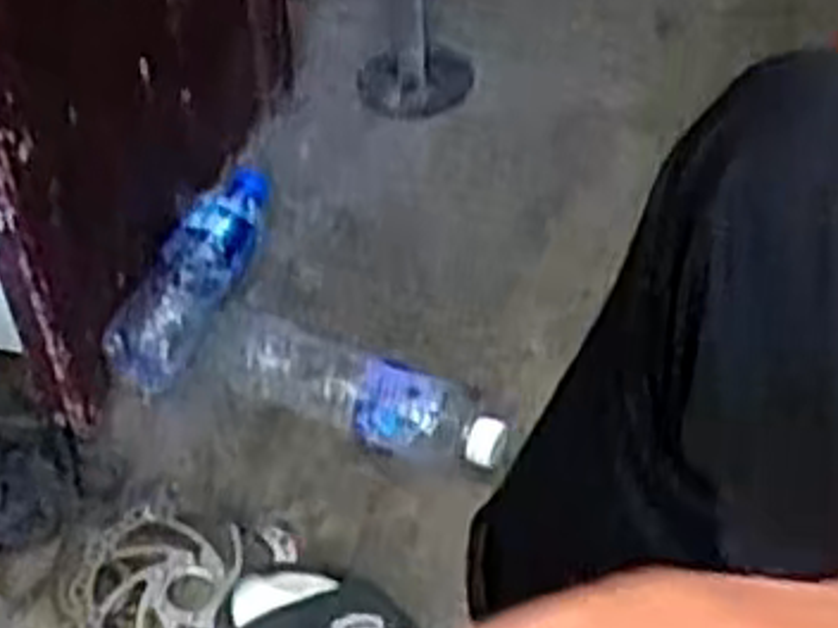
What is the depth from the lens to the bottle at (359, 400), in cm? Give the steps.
Edge pixels: (213, 343), (506, 451)
Physical span across the view ≈ 23.0 cm
Span in the image = √((506 - 213)² + (451 - 343)²) = 312 px
Focal length ≈ 1420 px
Distance from the camera = focal length × physical span / span in the image = 1420 × 23.0 / 312 = 104.7 cm
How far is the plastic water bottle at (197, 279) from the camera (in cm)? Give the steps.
Edge pixels: (264, 173), (122, 382)
Physical span across the view ≈ 20.0 cm
Span in the image = √((264 - 122)² + (382 - 173)²) = 253 px
Distance from the camera = focal length × physical span / span in the image = 1420 × 20.0 / 253 = 112.3 cm
